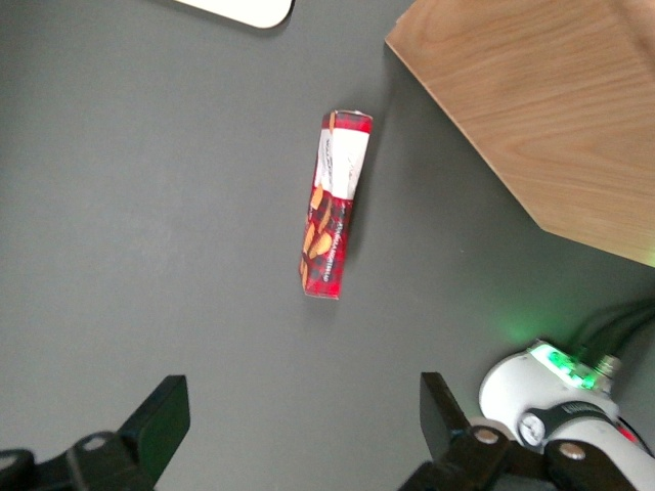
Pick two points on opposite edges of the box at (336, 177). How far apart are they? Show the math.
Physical size ≈ 21.2 cm
Opposite edges: (314, 295), (349, 110)
Size in the image = √((349 − 314)² + (295 − 110)²) = 188 px
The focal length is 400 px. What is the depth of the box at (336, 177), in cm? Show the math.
Distance from the camera = focal length × physical size / size in the image = 400 × 21.2 / 188 = 45.1 cm
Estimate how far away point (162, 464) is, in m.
0.124
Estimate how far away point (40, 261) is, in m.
0.520
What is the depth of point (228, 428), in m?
0.620
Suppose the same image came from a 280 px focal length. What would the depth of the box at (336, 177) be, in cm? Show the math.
Distance from the camera = focal length × physical size / size in the image = 280 × 21.2 / 188 = 31.6 cm
